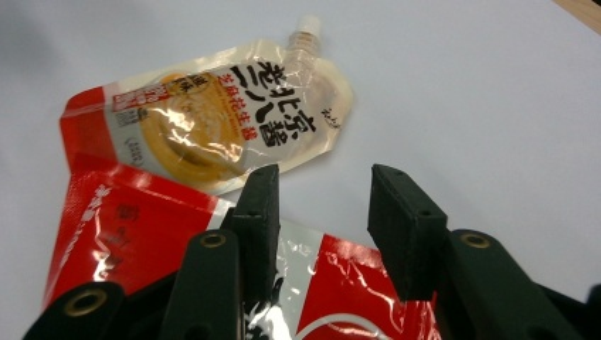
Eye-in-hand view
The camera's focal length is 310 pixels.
**Question:** Pixel [57, 121] vs the larger red packet near [142, 234]: is the first one nearer the camera?
1: Yes
2: No
**Answer:** 2

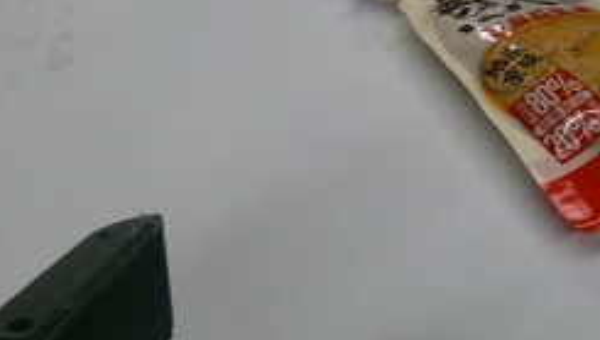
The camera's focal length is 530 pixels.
**Question:** Pixel [20, 306] vs the spouted pouch near [554, 72]: is the first one nearer the camera?
1: Yes
2: No
**Answer:** 1

